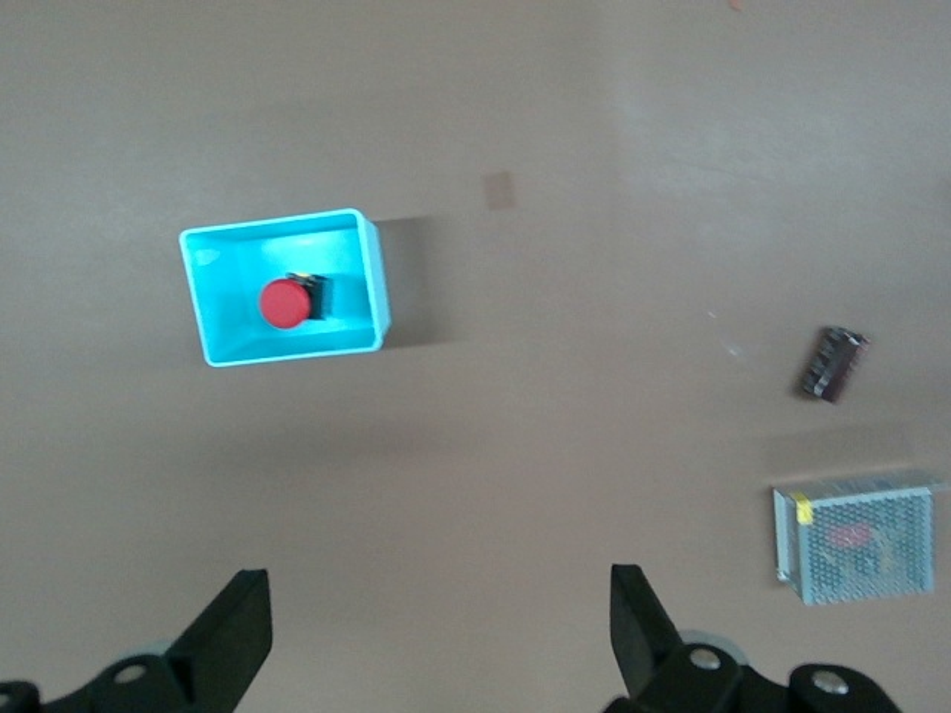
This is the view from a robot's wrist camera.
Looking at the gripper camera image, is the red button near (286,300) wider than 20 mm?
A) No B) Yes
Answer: B
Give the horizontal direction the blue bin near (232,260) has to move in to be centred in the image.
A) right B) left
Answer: A
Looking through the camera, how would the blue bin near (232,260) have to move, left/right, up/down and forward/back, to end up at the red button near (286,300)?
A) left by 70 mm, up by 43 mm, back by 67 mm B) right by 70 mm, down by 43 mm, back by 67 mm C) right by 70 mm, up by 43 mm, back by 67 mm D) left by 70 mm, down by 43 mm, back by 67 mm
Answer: B
